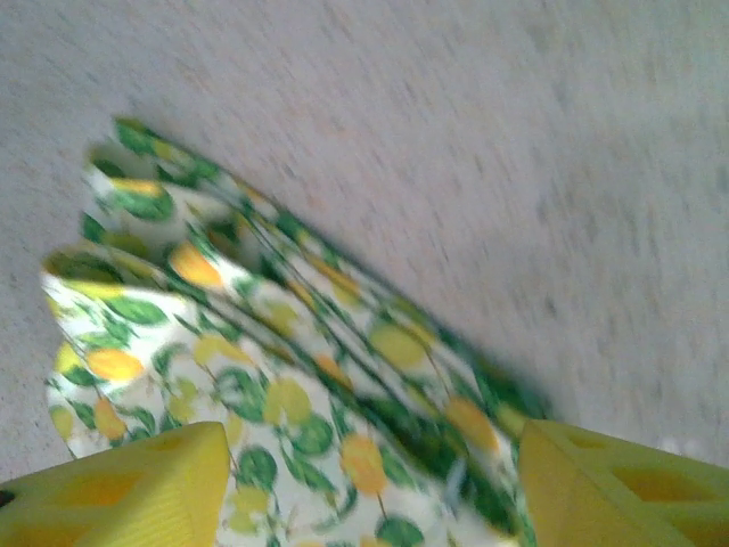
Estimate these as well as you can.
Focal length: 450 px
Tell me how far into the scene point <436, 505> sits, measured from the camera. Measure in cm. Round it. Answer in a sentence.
Relative to the camera, point <436, 505> sits at a depth of 15cm.

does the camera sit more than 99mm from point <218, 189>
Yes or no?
Yes.

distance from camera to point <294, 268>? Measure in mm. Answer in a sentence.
Along the camera's viewing axis, point <294, 268> is 178mm out.

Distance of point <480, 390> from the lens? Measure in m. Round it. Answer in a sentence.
In camera coordinates, point <480, 390> has a depth of 0.15m.

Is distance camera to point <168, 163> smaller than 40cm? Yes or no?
Yes.

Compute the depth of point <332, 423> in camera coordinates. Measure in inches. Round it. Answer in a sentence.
From where the picture was taken, point <332, 423> is about 7in away.

